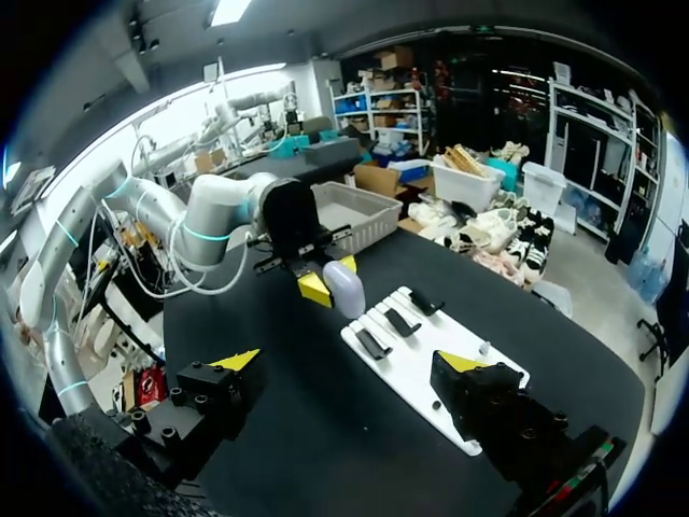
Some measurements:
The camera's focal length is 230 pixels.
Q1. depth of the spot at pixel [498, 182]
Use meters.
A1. 1.008m

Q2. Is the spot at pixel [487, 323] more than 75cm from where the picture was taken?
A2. no

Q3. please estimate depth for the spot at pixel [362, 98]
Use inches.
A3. 133.9in

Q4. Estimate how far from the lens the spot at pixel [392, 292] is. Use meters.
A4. 0.443m

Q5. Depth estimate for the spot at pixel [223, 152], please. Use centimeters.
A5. 266.0cm

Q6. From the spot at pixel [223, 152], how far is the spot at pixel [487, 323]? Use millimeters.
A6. 3635mm

